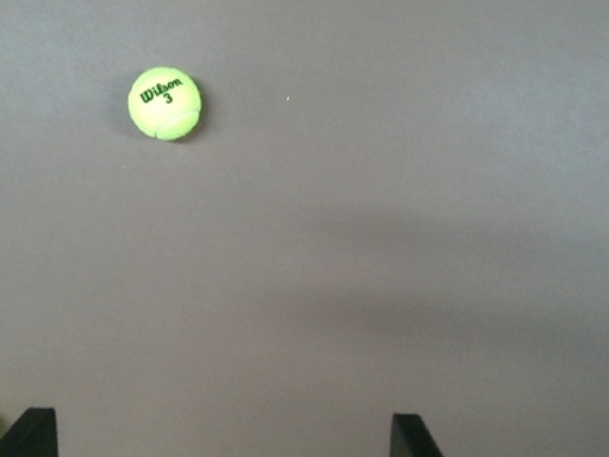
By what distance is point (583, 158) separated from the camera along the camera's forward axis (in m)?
0.63

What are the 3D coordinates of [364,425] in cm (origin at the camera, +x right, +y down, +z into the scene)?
(6.7, 22.5, 65.0)

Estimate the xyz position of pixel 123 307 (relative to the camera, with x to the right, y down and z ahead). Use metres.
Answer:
(-0.196, 0.085, 0.598)

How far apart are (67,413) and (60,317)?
11.3cm

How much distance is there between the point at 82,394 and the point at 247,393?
0.18 m

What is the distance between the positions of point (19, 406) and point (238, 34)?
18.43 inches

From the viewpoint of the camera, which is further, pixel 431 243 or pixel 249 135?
pixel 431 243

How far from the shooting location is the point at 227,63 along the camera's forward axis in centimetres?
57.0

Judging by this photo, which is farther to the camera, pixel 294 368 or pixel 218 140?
pixel 294 368

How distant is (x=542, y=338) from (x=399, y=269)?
18.5 cm

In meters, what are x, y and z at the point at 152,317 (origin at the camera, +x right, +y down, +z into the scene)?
(-0.165, 0.097, 0.603)

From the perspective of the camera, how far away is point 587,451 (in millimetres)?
687

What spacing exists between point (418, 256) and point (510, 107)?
18.3 centimetres

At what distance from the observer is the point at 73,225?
0.58 m

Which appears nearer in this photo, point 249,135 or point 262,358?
point 249,135

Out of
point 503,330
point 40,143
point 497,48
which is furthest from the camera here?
point 503,330

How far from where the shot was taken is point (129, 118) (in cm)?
56.8

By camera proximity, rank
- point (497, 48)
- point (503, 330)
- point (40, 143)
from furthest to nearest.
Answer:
point (503, 330) > point (497, 48) > point (40, 143)

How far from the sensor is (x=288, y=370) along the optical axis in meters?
0.63

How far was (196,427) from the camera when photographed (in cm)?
62.9

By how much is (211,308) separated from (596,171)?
44.1 cm

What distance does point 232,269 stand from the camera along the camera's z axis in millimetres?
605

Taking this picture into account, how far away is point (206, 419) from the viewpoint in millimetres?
629
